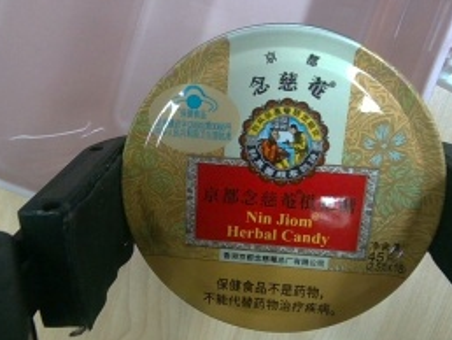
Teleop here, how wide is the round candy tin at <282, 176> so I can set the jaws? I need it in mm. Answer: 68
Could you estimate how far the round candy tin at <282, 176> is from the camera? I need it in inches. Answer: 3.1
